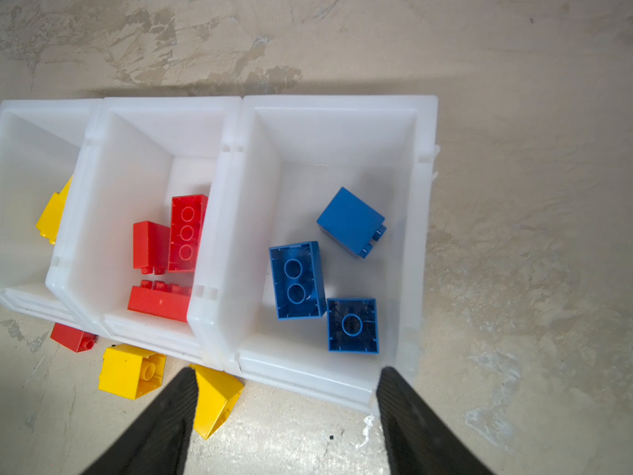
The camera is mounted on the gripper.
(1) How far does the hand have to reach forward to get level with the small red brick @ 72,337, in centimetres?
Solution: 12.8 cm
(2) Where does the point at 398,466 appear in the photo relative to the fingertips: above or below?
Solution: below
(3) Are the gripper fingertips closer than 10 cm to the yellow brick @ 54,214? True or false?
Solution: false
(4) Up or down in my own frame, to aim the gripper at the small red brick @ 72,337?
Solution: down
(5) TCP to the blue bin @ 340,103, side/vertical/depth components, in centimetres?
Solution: 3.0 cm right, then 8.2 cm up, then 11.6 cm forward
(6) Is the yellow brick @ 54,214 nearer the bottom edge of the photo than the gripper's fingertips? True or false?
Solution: false
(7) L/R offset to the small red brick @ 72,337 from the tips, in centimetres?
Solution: 21.2 cm left
